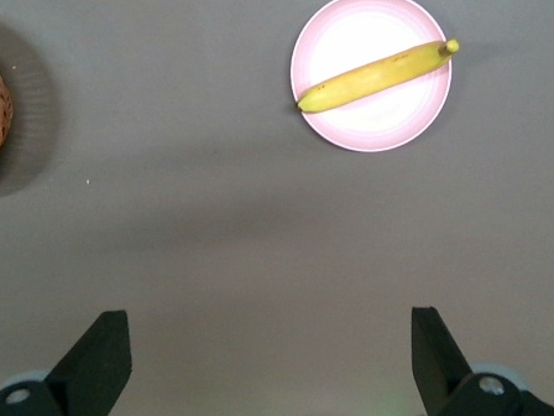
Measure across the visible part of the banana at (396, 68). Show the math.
True span ~ 19.8 cm
Edges: (299, 105), (457, 46)
Span in the image = sqrt((457 - 299)**2 + (105 - 46)**2) = 169 px
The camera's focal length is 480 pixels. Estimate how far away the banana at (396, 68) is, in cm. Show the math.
Distance = focal length * true span / span in the image = 480 * 19.8 / 169 = 56.2 cm
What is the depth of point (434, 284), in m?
0.659
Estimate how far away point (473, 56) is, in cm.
60.5
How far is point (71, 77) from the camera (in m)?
0.633
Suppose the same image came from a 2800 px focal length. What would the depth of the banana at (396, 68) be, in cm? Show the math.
Distance = focal length * true span / span in the image = 2800 * 19.8 / 169 = 328.0 cm
